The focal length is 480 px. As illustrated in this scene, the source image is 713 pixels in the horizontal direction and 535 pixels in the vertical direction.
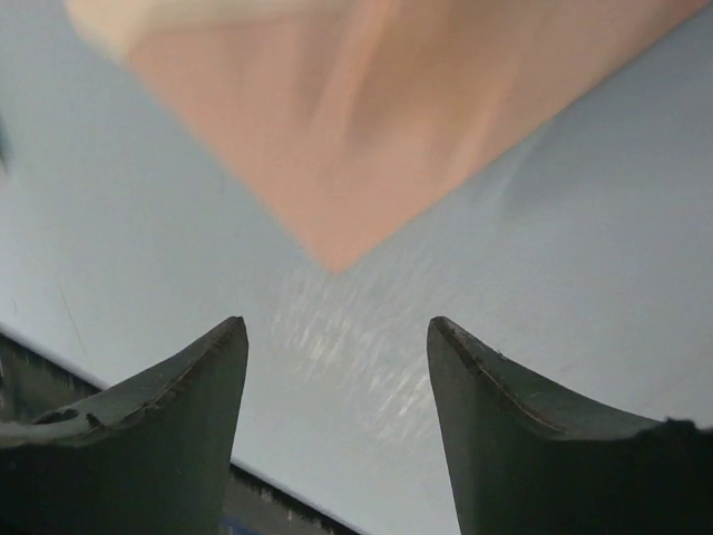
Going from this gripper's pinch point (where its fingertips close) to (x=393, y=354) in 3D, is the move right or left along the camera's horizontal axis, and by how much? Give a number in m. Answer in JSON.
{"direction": "right", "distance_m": 0.022}

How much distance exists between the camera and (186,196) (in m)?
0.194

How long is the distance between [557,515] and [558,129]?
0.107 metres

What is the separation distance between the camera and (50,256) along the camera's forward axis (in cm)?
24.5

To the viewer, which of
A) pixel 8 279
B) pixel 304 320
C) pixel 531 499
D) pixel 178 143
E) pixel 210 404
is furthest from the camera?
pixel 8 279

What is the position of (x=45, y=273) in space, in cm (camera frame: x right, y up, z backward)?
(-17.2, -0.3, -25.5)

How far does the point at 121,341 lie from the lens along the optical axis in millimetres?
266

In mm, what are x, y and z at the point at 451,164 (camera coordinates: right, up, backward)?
(30, 32, -152)

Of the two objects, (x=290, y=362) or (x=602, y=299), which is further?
(x=290, y=362)

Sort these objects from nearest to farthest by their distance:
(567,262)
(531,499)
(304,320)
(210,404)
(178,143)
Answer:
1. (531,499)
2. (210,404)
3. (567,262)
4. (178,143)
5. (304,320)

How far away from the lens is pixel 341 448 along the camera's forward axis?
25.3cm

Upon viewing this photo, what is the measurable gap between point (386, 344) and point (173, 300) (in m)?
0.108

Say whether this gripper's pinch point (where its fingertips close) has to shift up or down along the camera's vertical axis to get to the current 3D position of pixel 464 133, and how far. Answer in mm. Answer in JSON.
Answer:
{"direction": "up", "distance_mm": 58}

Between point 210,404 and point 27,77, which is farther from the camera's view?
point 27,77

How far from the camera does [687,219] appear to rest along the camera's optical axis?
0.140m

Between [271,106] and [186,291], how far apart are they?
106 millimetres

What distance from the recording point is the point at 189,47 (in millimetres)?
158

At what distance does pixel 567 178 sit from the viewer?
0.144 meters

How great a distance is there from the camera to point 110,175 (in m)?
0.201

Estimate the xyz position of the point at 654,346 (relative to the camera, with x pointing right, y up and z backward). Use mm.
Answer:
(100, -26, -164)

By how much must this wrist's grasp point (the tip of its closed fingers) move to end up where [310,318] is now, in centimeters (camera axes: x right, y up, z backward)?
(-1.4, -0.4, -6.0)

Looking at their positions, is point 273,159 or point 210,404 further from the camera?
point 273,159

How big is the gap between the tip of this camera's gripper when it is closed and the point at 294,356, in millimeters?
83

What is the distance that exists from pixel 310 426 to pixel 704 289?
18.3 centimetres

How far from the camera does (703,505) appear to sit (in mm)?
43

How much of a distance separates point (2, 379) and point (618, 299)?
38.7 centimetres

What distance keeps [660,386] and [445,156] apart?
112mm
